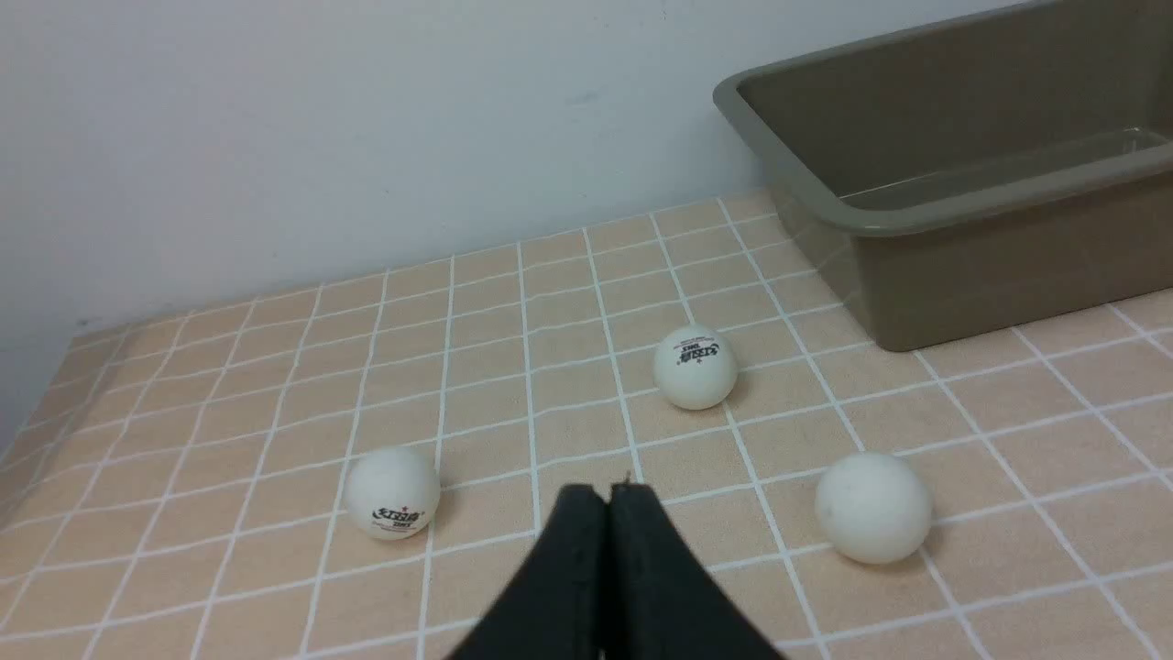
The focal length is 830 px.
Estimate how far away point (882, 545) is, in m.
0.29
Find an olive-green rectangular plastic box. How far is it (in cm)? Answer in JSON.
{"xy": [959, 138], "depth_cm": 52.4}
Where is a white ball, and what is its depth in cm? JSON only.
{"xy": [873, 498], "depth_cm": 29.2}
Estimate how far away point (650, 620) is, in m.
0.08
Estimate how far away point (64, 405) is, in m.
0.52
